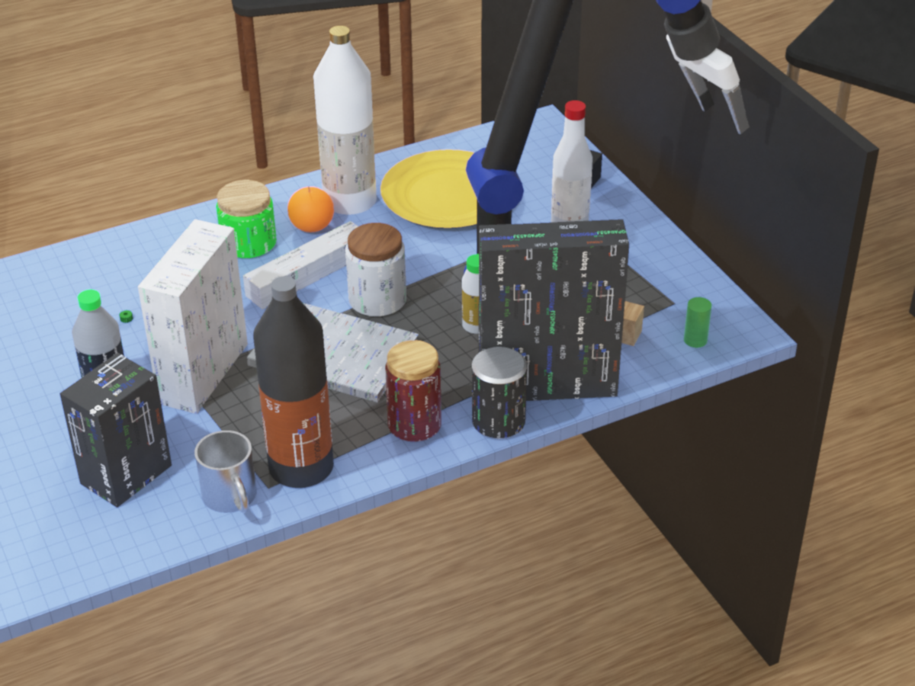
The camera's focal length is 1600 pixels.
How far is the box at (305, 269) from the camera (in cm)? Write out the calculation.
True size ≈ 5.7 cm
Edge pixels: (295, 249), (312, 282)
Size in the image = √((312 - 295)² + (282 - 249)²) = 37 px
Distance from the camera = focal length × true size / size in the image = 1600 × 5.7 / 37 = 246.5 cm
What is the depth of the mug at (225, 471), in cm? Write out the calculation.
True size ≈ 10.7 cm
Edge pixels: (220, 431), (230, 511)
Size in the image = √((230 - 220)² + (511 - 431)²) = 81 px
Distance from the camera = focal length × true size / size in the image = 1600 × 10.7 / 81 = 211.4 cm
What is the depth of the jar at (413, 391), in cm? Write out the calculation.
True size ≈ 13.9 cm
Edge pixels: (412, 340), (414, 440)
Size in the image = √((414 - 412)² + (440 - 340)²) = 100 px
Distance from the camera = focal length × true size / size in the image = 1600 × 13.9 / 100 = 222.4 cm
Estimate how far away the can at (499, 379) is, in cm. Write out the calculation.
True size ≈ 12.6 cm
Edge pixels: (499, 347), (499, 438)
Size in the image = 438 - 347 = 91 px
Distance from the camera = focal length × true size / size in the image = 1600 × 12.6 / 91 = 221.5 cm
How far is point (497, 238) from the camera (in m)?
2.092
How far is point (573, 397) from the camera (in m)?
2.251
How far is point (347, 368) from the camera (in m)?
2.283
